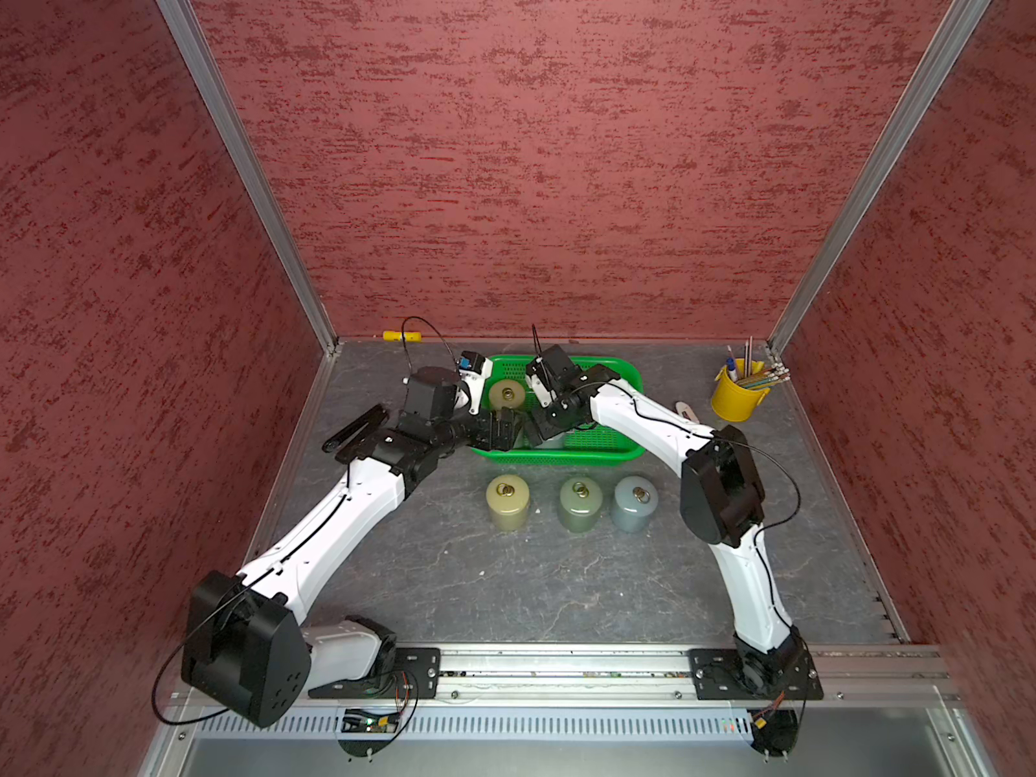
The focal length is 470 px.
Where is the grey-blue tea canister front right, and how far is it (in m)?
(636, 500), 0.855 m
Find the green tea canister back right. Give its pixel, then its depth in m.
(581, 498), 0.860 m
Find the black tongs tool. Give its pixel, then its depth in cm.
(356, 431), 102.6 cm
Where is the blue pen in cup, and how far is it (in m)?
(731, 365), 1.029 m
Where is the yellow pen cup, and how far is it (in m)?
(734, 403), 1.038 m
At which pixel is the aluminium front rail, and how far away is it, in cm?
(568, 678), 76.8 cm
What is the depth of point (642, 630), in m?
0.801
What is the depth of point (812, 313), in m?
1.136
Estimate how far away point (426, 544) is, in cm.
89.3
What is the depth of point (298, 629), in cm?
41.6
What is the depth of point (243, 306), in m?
0.909
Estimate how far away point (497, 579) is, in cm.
85.3
